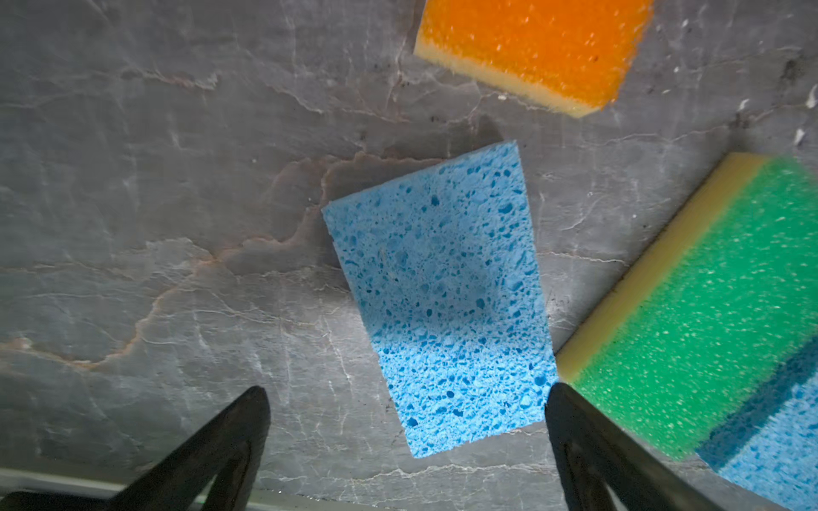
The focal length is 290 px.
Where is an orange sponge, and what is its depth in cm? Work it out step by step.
Pixel: (555, 52)
Endpoints: (424, 58), (632, 58)
Apparent size = 632 − 424 = 208 px
Actual size ≈ 6.8 cm
Distance from the camera = focal length × actual size ÷ apparent size = 290 × 6.8 ÷ 208 = 9.5 cm
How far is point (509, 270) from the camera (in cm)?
11.7
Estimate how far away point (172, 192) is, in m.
0.12
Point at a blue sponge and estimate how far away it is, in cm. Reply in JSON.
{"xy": [433, 236], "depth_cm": 11.3}
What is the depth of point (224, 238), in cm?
12.2
